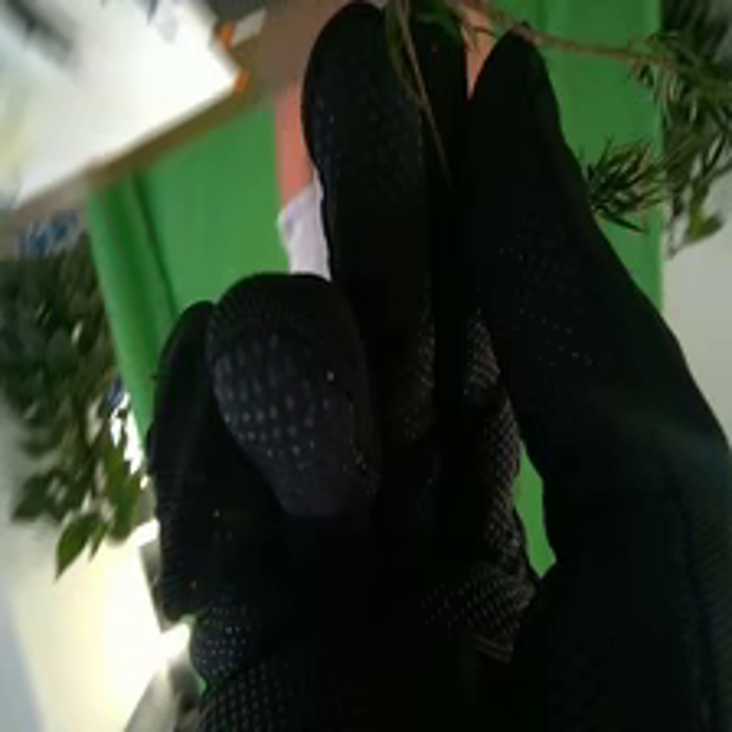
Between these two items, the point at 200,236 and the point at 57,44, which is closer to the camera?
the point at 57,44

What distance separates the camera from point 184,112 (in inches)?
12.60

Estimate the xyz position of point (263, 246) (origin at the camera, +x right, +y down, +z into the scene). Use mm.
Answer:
(-301, -186, 1043)

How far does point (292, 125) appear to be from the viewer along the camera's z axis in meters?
0.651

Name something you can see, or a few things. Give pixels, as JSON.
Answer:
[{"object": "needle-leaved sprig", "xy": [629, 178]}]

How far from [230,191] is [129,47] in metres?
0.824

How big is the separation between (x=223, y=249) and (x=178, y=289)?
166 mm

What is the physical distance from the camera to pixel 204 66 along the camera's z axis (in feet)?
0.922

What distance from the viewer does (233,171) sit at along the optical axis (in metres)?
1.007

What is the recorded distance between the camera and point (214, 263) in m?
1.064

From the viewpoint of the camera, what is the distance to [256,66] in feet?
1.021

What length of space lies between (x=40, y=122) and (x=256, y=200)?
775mm

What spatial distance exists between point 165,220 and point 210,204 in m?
0.143

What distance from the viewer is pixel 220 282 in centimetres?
107.5

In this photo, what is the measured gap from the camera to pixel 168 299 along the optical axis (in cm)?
110.0

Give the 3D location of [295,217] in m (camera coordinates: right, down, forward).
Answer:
(-0.139, -0.155, 0.694)
